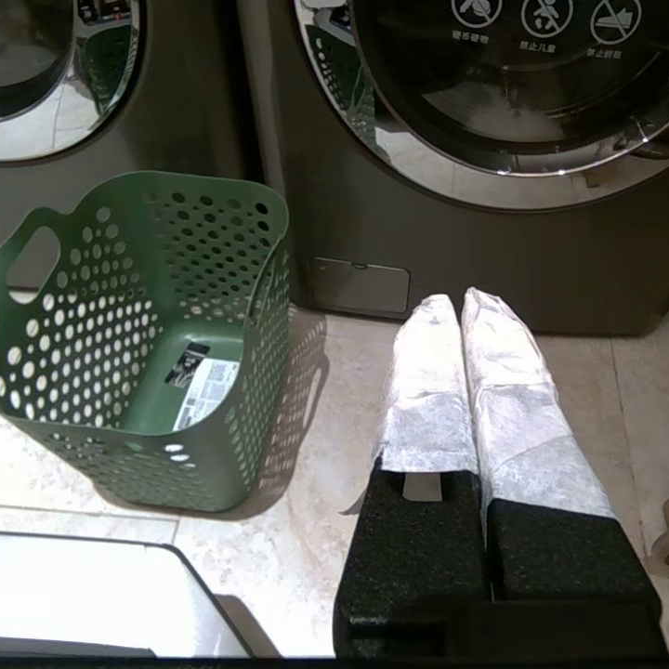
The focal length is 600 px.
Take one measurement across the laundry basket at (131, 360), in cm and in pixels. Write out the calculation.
Physical span ≈ 43.1 cm
Edges: (119, 497), (149, 172)
Span in the image = √((149 - 119)² + (497 - 172)²) = 326 px
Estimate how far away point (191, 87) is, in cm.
76.1
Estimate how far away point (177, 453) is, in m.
0.623
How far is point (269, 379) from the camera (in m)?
0.823
